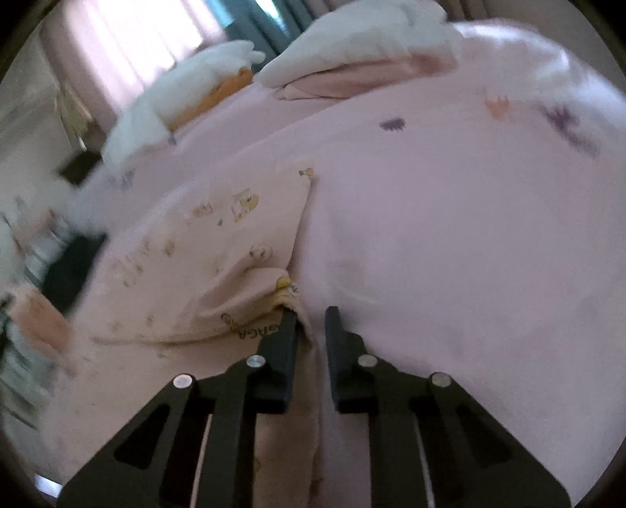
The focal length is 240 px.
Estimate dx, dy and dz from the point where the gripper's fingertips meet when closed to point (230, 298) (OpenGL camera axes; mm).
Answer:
(-49, 11, -2)

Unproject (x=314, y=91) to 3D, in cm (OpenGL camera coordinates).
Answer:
(0.0, 22.7, -27.6)

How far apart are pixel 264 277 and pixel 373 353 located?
72mm

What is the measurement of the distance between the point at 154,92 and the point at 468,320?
27.51 inches

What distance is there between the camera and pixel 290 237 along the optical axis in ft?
0.474

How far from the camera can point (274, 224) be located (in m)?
0.155

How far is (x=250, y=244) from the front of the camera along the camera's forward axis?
146mm

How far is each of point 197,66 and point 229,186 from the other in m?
0.482

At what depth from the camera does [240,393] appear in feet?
0.201

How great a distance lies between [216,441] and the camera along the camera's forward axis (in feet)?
0.139

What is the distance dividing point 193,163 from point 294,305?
391 millimetres

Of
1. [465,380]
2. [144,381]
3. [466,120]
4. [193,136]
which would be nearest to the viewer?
[465,380]

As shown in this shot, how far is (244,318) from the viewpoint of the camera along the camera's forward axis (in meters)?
0.125

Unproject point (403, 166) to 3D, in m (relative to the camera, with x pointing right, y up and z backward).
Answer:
(0.061, 0.060, -0.146)

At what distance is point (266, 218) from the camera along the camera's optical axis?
164 mm

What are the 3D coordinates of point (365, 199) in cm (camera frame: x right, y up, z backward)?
(3.1, 3.4, -14.1)

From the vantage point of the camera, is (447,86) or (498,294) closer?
(498,294)

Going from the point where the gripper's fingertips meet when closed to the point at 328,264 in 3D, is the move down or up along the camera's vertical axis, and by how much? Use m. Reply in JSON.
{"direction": "up", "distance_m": 0.032}

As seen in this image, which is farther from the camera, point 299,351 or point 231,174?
point 231,174

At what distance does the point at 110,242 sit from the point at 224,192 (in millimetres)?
518

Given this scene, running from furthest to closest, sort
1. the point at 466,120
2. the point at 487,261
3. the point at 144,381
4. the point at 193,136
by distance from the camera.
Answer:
the point at 193,136 → the point at 466,120 → the point at 144,381 → the point at 487,261

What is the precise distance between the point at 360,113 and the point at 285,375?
0.238m

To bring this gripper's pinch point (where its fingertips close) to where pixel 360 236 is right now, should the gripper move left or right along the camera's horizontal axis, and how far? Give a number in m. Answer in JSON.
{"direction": "right", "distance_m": 0.023}

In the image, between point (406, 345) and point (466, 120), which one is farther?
point (466, 120)

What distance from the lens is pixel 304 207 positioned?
16.0 cm

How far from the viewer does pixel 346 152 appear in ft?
0.610

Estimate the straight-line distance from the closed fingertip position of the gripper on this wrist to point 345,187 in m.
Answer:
0.089
